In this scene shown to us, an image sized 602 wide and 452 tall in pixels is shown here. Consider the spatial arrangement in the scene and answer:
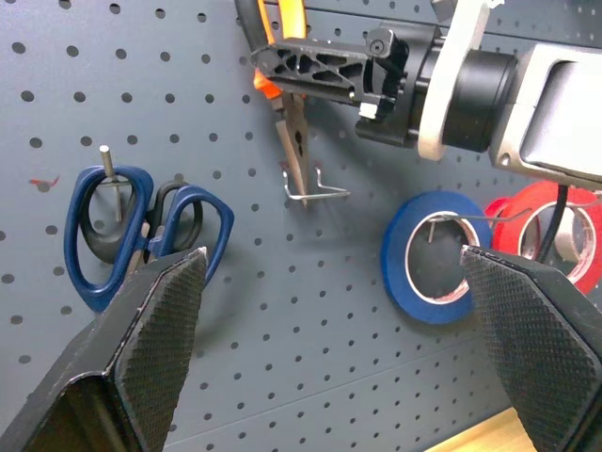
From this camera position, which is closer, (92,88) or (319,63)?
(319,63)

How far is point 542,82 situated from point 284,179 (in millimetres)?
171

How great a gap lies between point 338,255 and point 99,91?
0.678 feet

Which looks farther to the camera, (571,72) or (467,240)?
(467,240)

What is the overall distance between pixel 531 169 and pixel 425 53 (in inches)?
2.91

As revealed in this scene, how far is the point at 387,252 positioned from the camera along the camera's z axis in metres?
0.318

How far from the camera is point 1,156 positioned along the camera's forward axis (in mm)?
208

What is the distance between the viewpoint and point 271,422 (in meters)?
0.317

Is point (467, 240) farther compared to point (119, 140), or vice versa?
point (467, 240)

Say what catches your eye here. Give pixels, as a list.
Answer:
- bare wire hook [315, 188]

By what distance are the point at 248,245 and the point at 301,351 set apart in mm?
107

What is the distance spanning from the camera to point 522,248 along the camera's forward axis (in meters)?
0.379

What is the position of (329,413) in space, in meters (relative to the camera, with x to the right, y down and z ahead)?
(0.027, 0.172, 0.339)

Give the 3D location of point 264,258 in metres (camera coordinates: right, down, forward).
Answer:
(-0.027, 0.024, 0.283)

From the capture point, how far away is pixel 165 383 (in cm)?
7.5

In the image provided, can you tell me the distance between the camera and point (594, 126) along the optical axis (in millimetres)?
147

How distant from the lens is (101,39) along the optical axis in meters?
0.222

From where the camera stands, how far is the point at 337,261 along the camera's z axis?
31.0 centimetres
